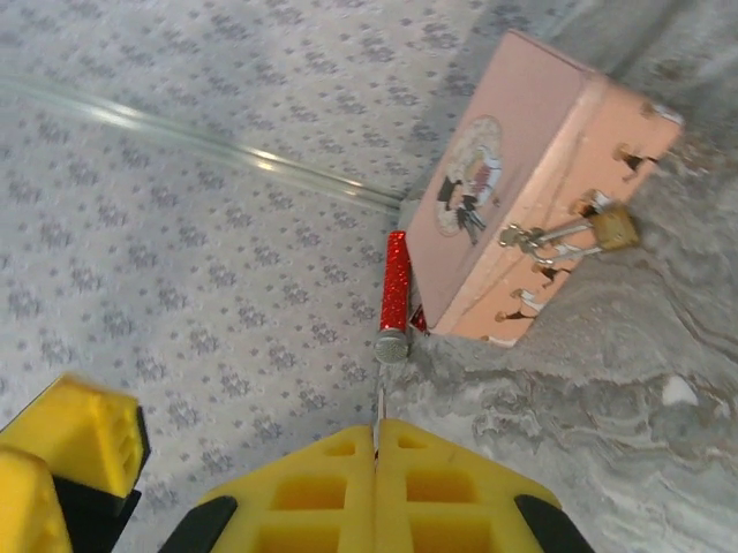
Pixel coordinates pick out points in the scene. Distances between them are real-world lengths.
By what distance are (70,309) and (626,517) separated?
2.438 ft

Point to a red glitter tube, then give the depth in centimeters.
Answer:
[396,282], 70.9 centimeters

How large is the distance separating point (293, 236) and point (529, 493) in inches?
31.74

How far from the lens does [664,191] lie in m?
0.312

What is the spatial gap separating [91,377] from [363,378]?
1.401 ft

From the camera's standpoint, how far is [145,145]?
80.2cm

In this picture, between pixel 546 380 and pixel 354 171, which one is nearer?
pixel 546 380

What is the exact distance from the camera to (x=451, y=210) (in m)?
0.437

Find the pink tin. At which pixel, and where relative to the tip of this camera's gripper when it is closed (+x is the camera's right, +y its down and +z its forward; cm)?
(519, 190), offset (10.9, -9.9, 23.8)

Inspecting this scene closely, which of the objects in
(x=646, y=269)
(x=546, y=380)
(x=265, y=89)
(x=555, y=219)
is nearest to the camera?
(x=646, y=269)

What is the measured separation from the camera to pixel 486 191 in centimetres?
37.9

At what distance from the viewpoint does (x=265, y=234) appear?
827 millimetres

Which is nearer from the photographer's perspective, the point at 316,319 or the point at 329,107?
the point at 329,107

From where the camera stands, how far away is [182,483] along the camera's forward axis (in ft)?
2.160

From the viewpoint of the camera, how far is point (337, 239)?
2.871 ft

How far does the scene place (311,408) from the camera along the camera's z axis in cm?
75.7

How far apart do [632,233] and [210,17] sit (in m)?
0.584

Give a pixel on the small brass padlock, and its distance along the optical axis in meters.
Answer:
(617, 227), 0.323 meters

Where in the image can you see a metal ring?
[540,237]

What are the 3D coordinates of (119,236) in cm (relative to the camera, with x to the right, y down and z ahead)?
(-41.5, -6.7, 73.8)

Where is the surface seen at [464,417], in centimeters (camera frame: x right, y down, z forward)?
(10.0, 15.1, 48.1)

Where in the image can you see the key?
[511,236]
